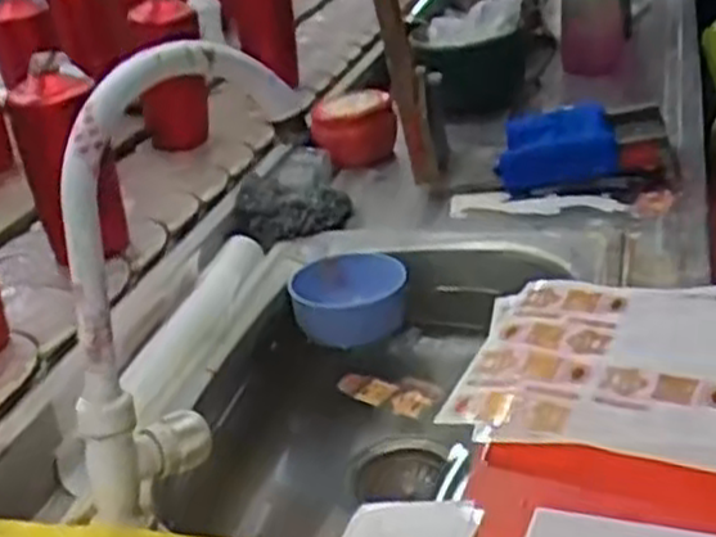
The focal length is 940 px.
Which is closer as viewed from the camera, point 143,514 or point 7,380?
point 143,514

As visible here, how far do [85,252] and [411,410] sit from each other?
32.6 centimetres

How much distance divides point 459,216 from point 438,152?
0.084m

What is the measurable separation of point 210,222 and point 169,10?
33.7cm

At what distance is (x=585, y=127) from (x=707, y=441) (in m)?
0.525

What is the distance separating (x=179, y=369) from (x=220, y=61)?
0.299 meters

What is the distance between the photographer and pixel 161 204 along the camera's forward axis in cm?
104.1

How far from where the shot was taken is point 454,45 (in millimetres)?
1267

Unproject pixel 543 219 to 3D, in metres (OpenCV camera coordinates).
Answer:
(0.190, -0.051, 0.964)

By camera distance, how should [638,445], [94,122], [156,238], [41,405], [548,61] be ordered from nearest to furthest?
1. [94,122]
2. [638,445]
3. [41,405]
4. [156,238]
5. [548,61]

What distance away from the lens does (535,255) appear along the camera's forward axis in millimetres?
917

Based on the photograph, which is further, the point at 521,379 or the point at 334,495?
the point at 334,495

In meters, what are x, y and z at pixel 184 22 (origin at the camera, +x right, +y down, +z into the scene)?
(-0.217, -0.308, 1.181)

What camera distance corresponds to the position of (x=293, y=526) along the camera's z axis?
783 millimetres

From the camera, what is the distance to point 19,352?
796 millimetres

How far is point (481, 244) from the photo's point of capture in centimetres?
93.9

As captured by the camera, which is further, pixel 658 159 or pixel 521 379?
pixel 658 159

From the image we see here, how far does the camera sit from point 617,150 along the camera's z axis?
3.374ft

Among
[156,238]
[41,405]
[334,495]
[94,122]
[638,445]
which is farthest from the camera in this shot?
[156,238]

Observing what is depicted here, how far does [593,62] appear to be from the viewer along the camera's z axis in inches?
59.01

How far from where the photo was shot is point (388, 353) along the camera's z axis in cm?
88.5

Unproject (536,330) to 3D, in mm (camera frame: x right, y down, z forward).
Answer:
(143, 50, 750)

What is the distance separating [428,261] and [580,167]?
21.4 centimetres
